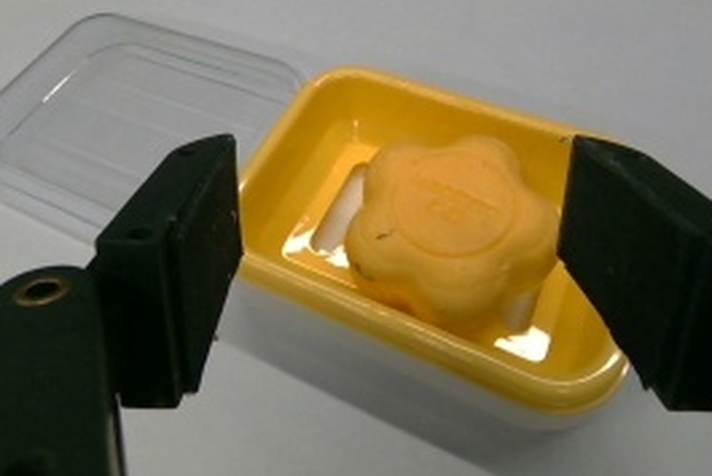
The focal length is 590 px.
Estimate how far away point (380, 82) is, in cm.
22.0
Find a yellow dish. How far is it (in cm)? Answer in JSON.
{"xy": [350, 95], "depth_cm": 22.7}
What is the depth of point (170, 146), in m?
0.256
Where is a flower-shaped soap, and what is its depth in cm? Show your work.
Position in the image: (452, 229)
Edges: (364, 191), (551, 266)
Size in pixels = √((551 − 364)² + (266 − 191)²) = 201 px
Real size ≈ 5.9 cm
Depth = focal length × real size / size in pixels = 590 × 5.9 / 201 = 17.3 cm
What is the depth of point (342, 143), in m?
0.234
